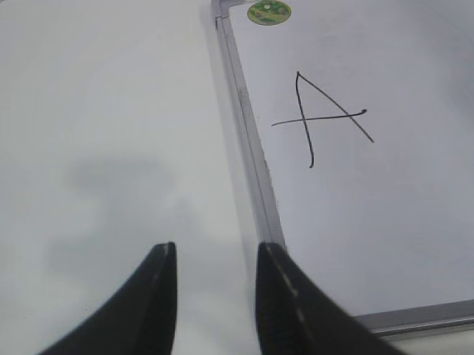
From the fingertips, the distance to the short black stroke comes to 14.6 inches.
